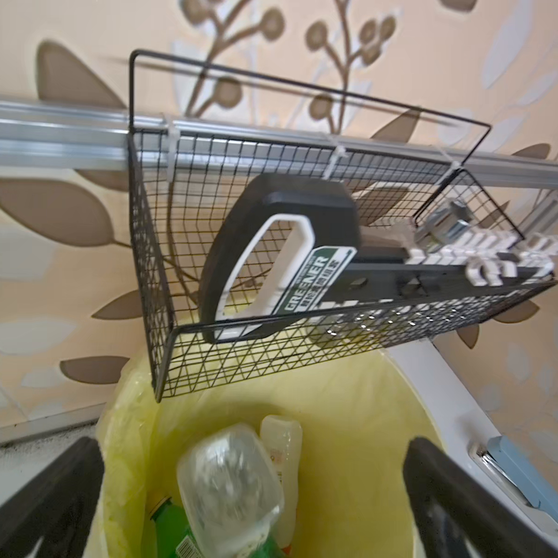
the pale bottle at 285,444 camera distance:
38 centimeters
hand lateral shift for the pale bottle at 285,444:
4 centimeters to the right
